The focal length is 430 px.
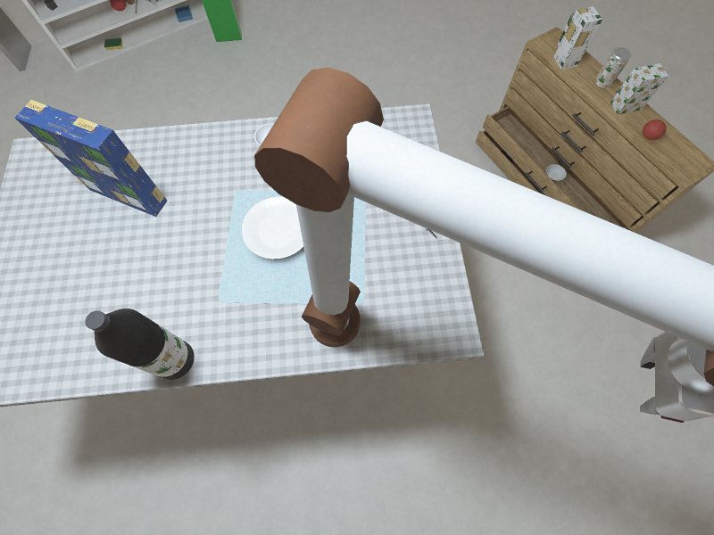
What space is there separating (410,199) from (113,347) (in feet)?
1.955

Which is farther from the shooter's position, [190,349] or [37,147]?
[37,147]

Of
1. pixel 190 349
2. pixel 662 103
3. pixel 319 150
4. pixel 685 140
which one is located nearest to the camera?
pixel 319 150

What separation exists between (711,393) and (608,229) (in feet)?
0.810

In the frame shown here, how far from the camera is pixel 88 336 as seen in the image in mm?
986

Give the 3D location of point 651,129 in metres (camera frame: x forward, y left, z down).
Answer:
(1.535, -1.043, -0.488)

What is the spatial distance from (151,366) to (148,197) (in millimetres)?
442

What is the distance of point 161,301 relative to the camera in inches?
40.02

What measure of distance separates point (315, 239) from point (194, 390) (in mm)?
1493

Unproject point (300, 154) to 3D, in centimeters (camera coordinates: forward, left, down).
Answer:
(34.4, 4.5, -9.0)

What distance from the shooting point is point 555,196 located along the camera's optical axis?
75.72 inches

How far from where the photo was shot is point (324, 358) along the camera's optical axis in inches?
37.78

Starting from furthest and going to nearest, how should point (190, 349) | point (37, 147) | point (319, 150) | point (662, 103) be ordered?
point (662, 103) → point (37, 147) → point (190, 349) → point (319, 150)

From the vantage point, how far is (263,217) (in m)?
1.095

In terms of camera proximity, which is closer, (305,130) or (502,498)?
(305,130)

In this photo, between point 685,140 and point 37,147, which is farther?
point 685,140

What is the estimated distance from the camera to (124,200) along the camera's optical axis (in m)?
1.090

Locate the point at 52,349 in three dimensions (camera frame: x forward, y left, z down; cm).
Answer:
(97.5, 68.5, 18.4)

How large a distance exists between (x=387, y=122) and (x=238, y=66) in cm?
165.3

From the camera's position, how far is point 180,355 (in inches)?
35.10

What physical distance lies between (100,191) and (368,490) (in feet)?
4.407

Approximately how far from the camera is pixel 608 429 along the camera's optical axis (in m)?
1.693

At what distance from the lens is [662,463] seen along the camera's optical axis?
1643mm
